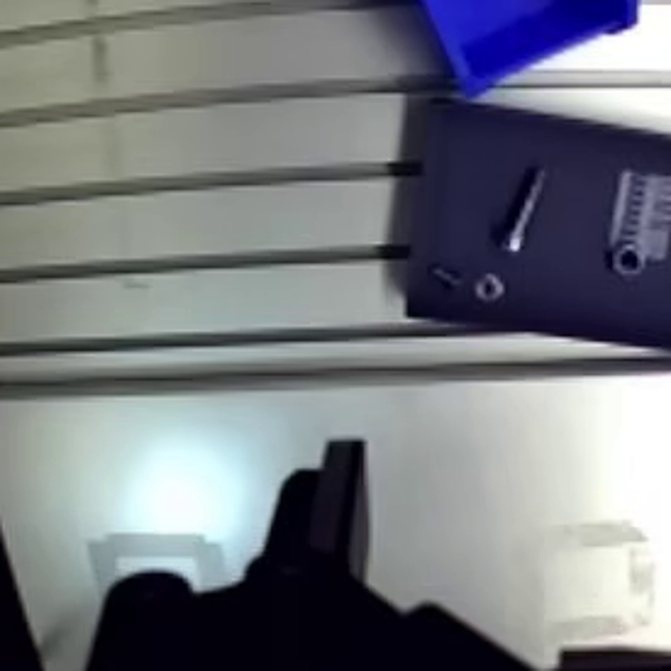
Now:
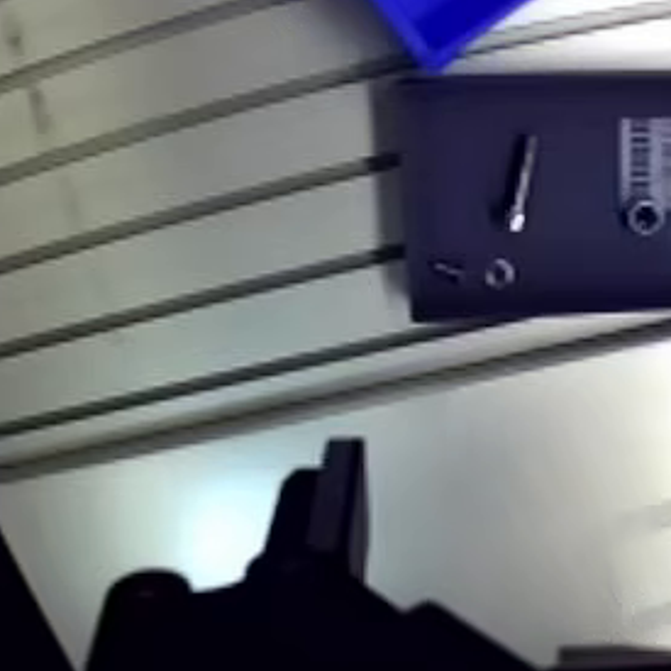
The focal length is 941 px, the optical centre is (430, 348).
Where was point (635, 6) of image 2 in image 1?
[656, 72]
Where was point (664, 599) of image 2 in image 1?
[584, 615]
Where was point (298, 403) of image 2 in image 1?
[283, 374]
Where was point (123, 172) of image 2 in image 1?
[166, 132]
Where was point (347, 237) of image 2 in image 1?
[359, 231]
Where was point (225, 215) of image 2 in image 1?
[252, 190]
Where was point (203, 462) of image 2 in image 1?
[185, 413]
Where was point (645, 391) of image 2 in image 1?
[600, 418]
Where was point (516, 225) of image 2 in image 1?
[513, 247]
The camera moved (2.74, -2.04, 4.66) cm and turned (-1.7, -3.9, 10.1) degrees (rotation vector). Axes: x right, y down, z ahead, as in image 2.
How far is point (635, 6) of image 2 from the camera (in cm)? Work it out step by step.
In image 1: (656, 72)
Lens distortion: too large to triangulate
Depth: about 46.6 cm
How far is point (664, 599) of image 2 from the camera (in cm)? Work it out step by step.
In image 1: (584, 615)
Lens distortion: too large to triangulate
Depth: about 58.6 cm
